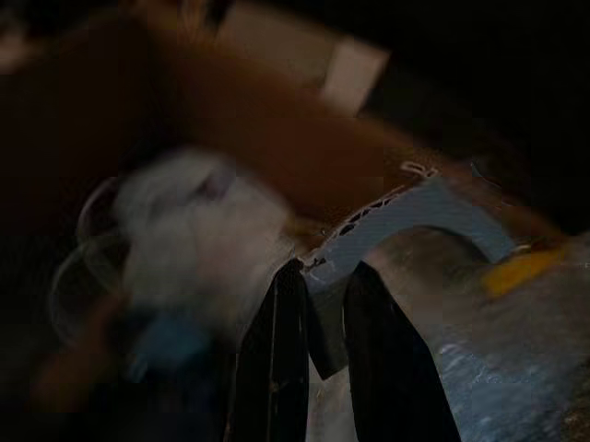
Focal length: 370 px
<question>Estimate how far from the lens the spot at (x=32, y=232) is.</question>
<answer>roughly 28.2 centimeters</answer>
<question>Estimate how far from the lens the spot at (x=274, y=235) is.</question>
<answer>roughly 34.4 centimeters</answer>
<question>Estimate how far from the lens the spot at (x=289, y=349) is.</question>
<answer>roughly 7.3 centimeters</answer>
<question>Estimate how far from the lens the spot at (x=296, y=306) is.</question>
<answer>roughly 8.2 centimeters</answer>
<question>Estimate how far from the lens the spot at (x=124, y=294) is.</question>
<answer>roughly 30.6 centimeters</answer>
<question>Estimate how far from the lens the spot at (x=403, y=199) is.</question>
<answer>roughly 9.6 centimeters</answer>
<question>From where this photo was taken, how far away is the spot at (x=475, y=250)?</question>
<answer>roughly 9.8 centimeters</answer>
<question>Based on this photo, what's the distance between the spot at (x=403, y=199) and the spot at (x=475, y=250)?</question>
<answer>roughly 2.3 centimeters</answer>
